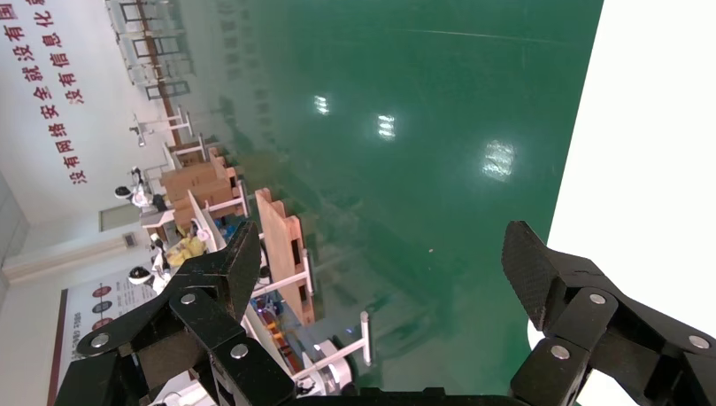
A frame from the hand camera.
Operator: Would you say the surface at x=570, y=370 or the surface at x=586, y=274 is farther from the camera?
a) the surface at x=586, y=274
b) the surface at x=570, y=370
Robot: a
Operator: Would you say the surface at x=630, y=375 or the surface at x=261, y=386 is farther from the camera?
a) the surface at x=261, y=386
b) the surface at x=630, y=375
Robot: b
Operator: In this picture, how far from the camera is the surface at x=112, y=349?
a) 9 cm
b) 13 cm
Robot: a
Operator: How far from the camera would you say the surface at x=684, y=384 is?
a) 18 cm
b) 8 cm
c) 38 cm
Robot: b
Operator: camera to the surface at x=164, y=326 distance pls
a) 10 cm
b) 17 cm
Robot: a
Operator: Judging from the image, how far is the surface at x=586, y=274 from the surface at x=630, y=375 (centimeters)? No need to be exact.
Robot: 3 cm.
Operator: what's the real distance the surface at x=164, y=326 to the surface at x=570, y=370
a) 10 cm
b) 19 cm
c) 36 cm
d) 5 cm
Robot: a
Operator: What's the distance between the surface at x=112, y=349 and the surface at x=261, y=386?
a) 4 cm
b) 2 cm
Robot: a
